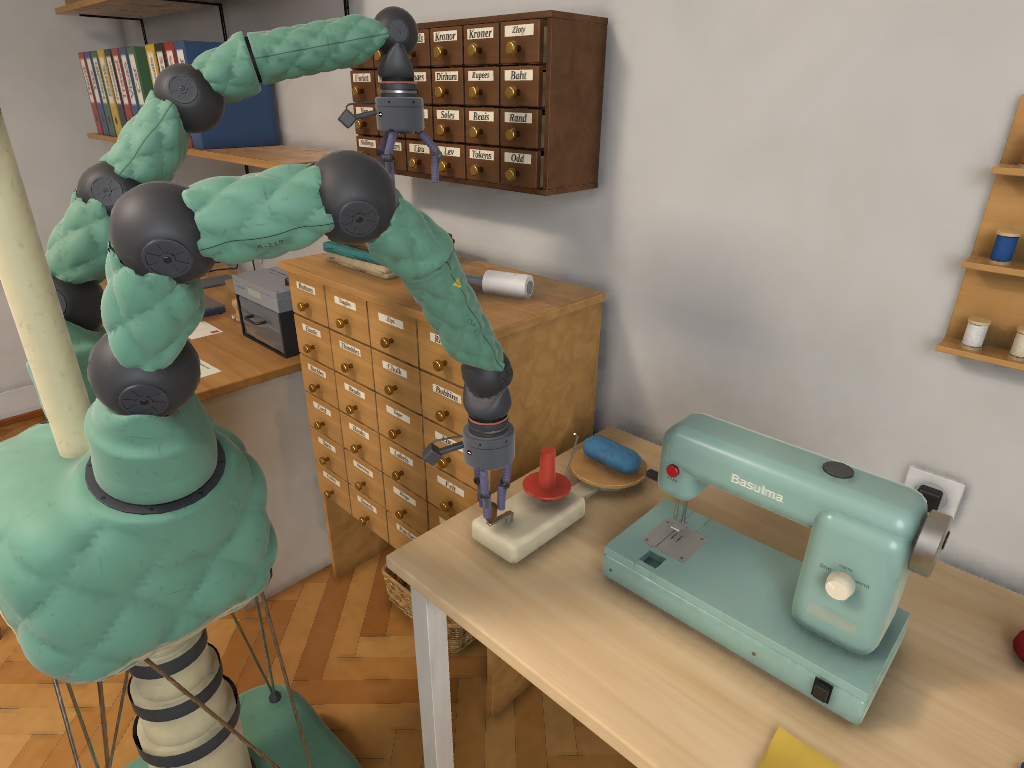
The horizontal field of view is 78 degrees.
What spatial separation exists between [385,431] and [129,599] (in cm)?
75.3

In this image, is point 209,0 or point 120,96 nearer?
point 209,0

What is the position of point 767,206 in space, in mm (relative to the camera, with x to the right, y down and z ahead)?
(462, -321, 1137)

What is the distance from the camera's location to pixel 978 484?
1036 millimetres

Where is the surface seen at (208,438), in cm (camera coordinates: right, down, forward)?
(-39.9, 7.2, 82.6)

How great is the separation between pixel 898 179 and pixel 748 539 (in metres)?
0.62

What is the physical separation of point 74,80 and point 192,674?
295.7 cm

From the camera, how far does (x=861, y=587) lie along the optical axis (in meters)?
0.78

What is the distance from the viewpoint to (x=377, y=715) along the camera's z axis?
164.0cm

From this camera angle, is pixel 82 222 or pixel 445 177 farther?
pixel 445 177

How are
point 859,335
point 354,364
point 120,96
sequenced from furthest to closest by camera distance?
point 120,96 > point 354,364 > point 859,335

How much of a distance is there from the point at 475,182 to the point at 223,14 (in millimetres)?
1565

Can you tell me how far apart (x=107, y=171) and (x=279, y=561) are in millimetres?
1392

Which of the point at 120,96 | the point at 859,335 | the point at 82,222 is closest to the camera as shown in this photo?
the point at 82,222

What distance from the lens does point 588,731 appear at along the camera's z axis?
5.260 ft

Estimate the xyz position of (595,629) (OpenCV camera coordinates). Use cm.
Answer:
(12.5, 36.7, 93.9)

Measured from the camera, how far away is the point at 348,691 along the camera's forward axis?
170.5 cm

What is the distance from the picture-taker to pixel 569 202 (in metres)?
1.44

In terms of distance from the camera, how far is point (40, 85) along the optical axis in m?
2.77

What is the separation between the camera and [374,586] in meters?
2.07

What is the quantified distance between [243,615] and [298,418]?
0.64 m

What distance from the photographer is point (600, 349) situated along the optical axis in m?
1.51

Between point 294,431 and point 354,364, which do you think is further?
point 294,431
